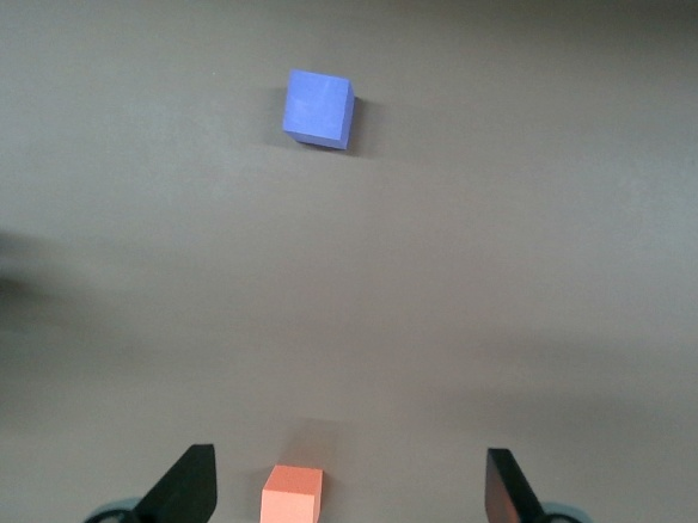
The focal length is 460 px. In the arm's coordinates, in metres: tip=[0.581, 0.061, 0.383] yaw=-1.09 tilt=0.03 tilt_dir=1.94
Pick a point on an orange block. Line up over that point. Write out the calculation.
Orange block: pixel (291, 500)
Going straight down, the gripper lands at: (381, 302)
Offset right in the image ≈ -0.105 m
Offset up in the image ≈ -0.221 m
Image right, in the arm's axes = (cos(yaw), sin(yaw)) = (cos(-1.09), sin(-1.09)) = (0.462, -0.887)
Image up, in the arm's axes = (-sin(yaw), cos(yaw)) = (0.887, 0.462)
Move = offset right × image right + offset up × image up = -0.105 × (0.462, -0.887) + (-0.221) × (0.887, 0.462) = (-0.245, -0.009) m
Target = tip + move = (0.581, 0.061) + (-0.245, -0.009) = (0.336, 0.052) m
Length of the move = √((-0.245)² + (-0.009)²) = 0.245 m
Lined up before moving (within 0.02 m)? 0.245 ≥ 0.02, so no
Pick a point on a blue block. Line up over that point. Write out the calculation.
Blue block: pixel (319, 100)
Going straight down, the gripper lands at: (381, 302)
Offset right in the image ≈ -0.057 m
Offset up in the image ≈ 0.213 m
Image right, in the arm's axes = (cos(yaw), sin(yaw)) = (cos(-1.09), sin(-1.09)) = (0.462, -0.887)
Image up, in the arm's axes = (-sin(yaw), cos(yaw)) = (0.887, 0.462)
Move = offset right × image right + offset up × image up = -0.057 × (0.462, -0.887) + 0.213 × (0.887, 0.462) = (0.163, 0.149) m
Target = tip + move = (0.581, 0.061) + (0.163, 0.149) = (0.744, 0.210) m
Length of the move = √(0.163² + 0.149²) = 0.221 m
Lined up before moving (within 0.02 m)? 0.221 ≥ 0.02, so no
